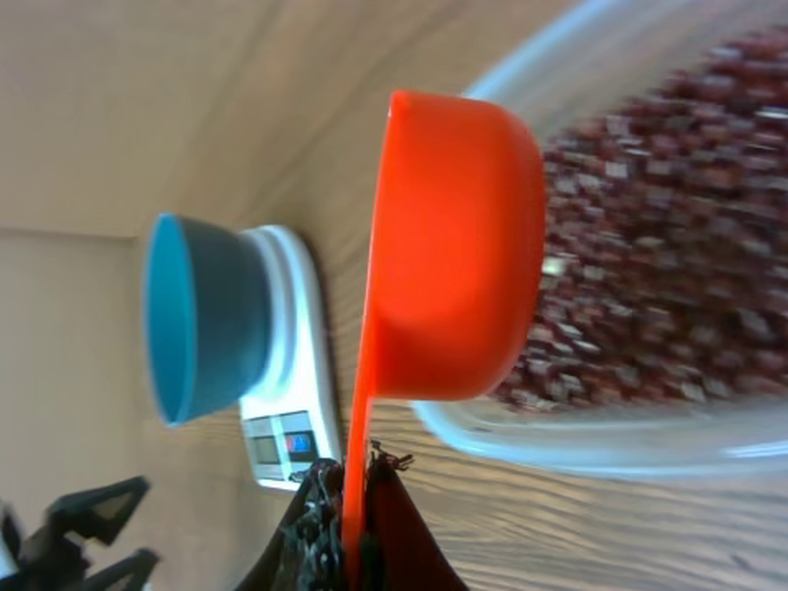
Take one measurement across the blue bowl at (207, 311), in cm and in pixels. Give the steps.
Physical size ≈ 13.8 cm
Edge pixels: (206, 224), (206, 414)
Size in pixels = 414 - 224 = 190 px
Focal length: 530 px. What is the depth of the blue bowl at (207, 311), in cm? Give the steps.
Distance from the camera = focal length · physical size / size in pixels = 530 · 13.8 / 190 = 38.5 cm
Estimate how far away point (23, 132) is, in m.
0.674
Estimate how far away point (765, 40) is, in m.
0.132
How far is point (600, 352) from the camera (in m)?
0.165
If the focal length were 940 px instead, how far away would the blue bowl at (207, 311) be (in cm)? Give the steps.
Distance from the camera = focal length · physical size / size in pixels = 940 · 13.8 / 190 = 68.3 cm
